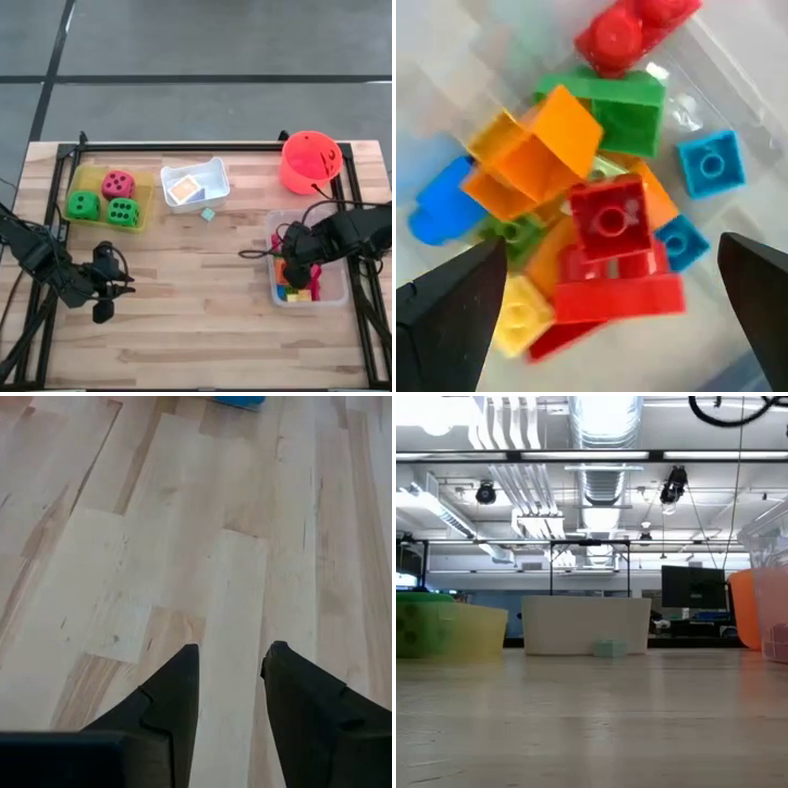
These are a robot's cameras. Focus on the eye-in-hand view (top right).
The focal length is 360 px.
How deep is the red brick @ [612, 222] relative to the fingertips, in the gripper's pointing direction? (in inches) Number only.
1.6

